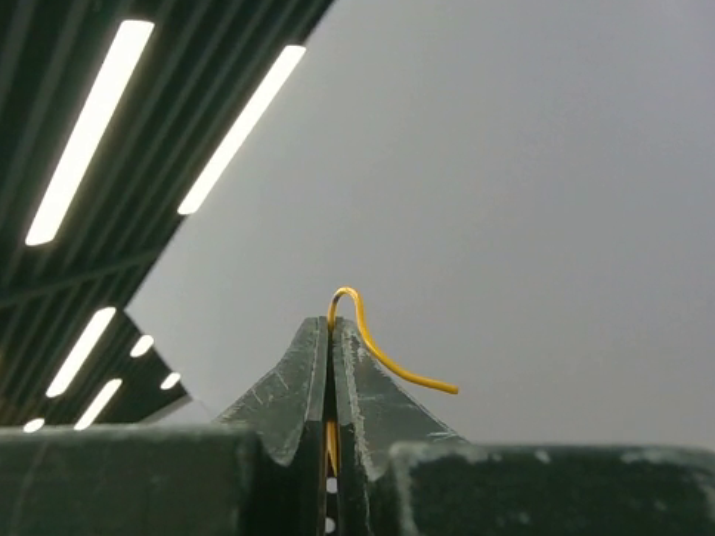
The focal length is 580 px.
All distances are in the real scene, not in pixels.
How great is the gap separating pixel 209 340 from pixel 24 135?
5.312 feet

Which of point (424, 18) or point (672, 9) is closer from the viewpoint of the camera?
point (672, 9)

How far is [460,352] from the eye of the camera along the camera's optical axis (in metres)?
0.95

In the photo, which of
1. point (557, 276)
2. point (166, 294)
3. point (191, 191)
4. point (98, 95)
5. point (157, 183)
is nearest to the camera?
point (557, 276)

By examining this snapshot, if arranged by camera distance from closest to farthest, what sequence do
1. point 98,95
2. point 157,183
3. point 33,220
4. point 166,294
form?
point 166,294
point 98,95
point 33,220
point 157,183

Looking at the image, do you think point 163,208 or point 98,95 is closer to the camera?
point 98,95

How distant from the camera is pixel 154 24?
7.451 feet

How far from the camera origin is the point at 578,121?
77.6 cm

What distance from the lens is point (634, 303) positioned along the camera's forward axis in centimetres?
79.8

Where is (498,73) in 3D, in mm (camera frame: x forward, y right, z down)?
(813, 197, -273)

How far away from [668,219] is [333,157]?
0.51m

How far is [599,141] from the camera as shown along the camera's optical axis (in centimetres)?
76.9

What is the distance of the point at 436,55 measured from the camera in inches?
33.59

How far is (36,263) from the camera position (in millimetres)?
3045

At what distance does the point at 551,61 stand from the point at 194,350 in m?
0.95

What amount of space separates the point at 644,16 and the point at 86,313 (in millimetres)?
4121

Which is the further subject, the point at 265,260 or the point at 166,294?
the point at 166,294

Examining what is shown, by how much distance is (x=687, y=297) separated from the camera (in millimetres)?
762

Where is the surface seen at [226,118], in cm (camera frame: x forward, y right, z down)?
(303.8, -69.2, -78.8)

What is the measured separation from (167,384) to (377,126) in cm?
455.2

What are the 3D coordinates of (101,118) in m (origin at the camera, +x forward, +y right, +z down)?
(2.351, -1.060, -0.617)

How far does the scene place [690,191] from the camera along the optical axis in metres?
0.73

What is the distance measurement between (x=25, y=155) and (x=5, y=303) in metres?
1.01
